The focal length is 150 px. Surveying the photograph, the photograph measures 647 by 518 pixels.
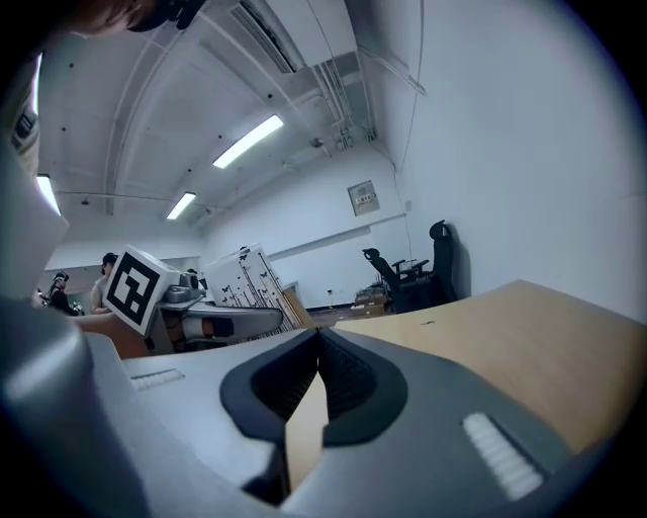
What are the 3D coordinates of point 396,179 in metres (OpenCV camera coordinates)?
(1.299, -1.251, 2.279)

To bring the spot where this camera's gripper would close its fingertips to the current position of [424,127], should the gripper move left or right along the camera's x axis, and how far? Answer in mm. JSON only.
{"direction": "right", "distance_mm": 885}

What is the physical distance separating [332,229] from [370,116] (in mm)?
2011

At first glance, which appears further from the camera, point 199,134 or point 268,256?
point 268,256

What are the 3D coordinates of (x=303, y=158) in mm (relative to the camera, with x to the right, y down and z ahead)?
(-309, -1854, 2690)

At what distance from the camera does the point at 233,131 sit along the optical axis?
1833mm

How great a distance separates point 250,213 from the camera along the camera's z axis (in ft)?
11.43

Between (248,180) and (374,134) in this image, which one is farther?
(248,180)

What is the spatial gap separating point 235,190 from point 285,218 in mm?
1454

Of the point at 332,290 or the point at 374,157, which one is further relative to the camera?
the point at 332,290

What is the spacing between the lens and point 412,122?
1.04 m

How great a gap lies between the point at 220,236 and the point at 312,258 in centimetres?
292.9

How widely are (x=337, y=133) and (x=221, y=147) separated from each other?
1992mm

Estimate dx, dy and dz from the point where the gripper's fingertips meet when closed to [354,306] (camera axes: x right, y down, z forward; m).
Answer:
(0.605, 0.851, 2.428)

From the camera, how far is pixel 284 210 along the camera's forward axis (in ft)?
10.30

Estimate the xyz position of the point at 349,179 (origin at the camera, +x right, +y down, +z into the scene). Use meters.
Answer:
(0.538, -1.351, 2.605)

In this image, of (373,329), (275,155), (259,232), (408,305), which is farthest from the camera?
(259,232)

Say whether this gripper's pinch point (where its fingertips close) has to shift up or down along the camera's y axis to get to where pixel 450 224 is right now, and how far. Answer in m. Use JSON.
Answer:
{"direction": "up", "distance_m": 0.317}

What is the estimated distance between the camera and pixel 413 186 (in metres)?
1.74

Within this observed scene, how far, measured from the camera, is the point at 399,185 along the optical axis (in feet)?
7.34

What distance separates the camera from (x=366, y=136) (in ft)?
7.61

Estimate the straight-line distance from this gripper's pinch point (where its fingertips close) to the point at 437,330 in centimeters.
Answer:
58.4

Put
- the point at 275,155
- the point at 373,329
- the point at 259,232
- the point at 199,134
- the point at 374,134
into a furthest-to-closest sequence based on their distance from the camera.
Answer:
the point at 259,232 > the point at 275,155 > the point at 374,134 > the point at 199,134 > the point at 373,329

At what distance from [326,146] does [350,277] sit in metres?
2.48

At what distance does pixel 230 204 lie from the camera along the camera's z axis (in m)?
3.64

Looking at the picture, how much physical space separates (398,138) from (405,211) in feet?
3.79

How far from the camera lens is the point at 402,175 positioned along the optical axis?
6.636 feet
